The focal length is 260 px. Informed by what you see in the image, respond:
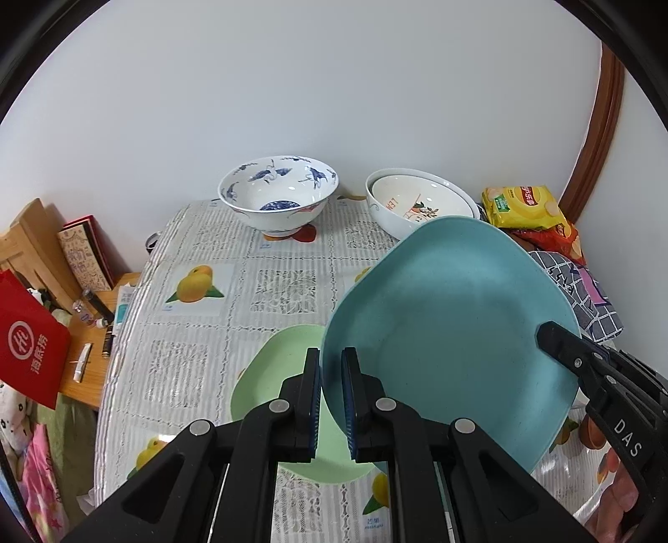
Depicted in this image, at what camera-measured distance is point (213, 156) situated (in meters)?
0.396

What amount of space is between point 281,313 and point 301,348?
62mm

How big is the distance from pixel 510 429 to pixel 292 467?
0.527ft

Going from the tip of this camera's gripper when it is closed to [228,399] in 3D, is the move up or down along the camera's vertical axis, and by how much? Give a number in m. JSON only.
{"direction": "down", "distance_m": 0.076}

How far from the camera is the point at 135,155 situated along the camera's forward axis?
35.2 centimetres

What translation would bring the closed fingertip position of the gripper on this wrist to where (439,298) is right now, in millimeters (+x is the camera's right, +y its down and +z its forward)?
(65, -31, 11)

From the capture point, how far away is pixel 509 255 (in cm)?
12.9

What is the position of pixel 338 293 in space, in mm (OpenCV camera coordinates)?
(11, 3, 323)

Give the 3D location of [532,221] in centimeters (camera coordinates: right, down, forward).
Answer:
(39.3, -13.5, 37.1)

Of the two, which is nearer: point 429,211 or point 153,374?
point 153,374

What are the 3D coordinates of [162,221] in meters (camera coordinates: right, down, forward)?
(-0.381, -0.158, 0.479)

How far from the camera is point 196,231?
39.2cm

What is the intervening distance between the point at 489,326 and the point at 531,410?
63 mm

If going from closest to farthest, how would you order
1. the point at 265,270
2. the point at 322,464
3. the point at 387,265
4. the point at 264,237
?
the point at 387,265 < the point at 322,464 < the point at 265,270 < the point at 264,237

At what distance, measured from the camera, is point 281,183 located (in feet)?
1.393

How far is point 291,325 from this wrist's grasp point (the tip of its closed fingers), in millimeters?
168

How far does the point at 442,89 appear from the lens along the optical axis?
32.0 centimetres

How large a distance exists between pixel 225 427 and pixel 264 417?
15 millimetres

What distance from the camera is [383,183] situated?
0.422 metres

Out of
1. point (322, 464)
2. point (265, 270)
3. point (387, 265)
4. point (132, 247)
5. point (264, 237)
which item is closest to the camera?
point (387, 265)

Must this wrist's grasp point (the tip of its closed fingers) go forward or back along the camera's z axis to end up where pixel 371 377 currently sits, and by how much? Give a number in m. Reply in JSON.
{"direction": "back", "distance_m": 0.035}

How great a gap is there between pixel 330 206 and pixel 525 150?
48.0cm

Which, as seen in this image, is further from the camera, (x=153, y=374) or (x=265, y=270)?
(x=265, y=270)

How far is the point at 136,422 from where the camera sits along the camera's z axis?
19.8 cm

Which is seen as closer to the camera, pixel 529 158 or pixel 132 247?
pixel 529 158

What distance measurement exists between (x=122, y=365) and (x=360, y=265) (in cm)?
35.4

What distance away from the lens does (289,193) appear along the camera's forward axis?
0.427 meters
